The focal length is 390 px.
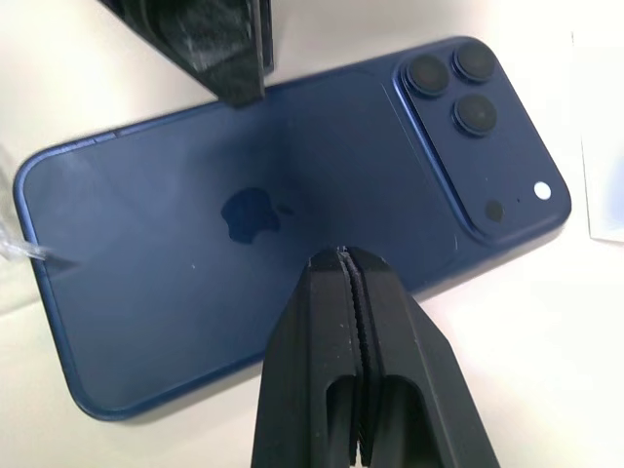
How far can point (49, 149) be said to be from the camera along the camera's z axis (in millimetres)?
112

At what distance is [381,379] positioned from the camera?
57 millimetres

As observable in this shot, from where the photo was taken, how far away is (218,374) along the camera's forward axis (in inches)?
4.10

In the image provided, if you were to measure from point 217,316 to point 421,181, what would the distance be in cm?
7.6

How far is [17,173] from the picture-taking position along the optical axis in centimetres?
11.1

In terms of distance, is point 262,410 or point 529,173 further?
point 529,173

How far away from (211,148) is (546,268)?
0.12 meters

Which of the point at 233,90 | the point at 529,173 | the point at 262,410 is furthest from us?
the point at 529,173

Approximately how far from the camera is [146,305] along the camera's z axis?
0.11 metres

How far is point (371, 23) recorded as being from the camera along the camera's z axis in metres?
0.14

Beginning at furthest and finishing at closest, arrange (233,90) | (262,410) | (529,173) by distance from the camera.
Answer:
(529,173), (233,90), (262,410)

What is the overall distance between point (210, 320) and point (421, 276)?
0.06 meters

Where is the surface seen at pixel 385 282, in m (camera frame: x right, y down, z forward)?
(0.015, 0.009, 0.074)

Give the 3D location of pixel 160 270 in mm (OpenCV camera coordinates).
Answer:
(-41, 10, 108)

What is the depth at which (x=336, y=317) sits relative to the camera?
0.07m

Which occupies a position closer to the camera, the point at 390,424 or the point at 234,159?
the point at 390,424

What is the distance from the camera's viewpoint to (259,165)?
11.9 cm

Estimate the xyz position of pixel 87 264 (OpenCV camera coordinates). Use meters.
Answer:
(-0.061, 0.009, 0.107)

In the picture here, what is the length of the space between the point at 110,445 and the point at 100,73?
4.43 inches

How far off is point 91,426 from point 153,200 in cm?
6.3

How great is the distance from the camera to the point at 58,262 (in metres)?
0.11

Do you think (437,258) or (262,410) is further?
(437,258)

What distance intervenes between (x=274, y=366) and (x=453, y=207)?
87 mm
